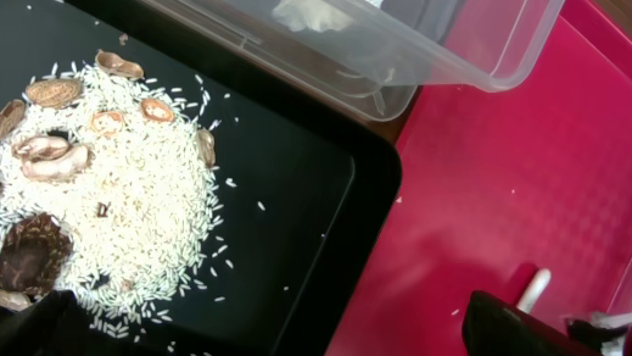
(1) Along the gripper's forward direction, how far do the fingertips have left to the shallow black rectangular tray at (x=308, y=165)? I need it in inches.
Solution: about 6.5 inches
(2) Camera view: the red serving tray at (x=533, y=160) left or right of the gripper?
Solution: right
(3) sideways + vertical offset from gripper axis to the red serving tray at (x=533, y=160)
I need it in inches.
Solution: 8.2 inches right, 2.3 inches down
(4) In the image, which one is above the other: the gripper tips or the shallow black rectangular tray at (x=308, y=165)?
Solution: the shallow black rectangular tray at (x=308, y=165)
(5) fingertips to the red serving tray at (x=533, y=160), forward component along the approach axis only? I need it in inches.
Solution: about 8.6 inches
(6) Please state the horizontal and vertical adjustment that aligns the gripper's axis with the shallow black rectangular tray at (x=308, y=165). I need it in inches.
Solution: 0.9 inches right, 1.5 inches down
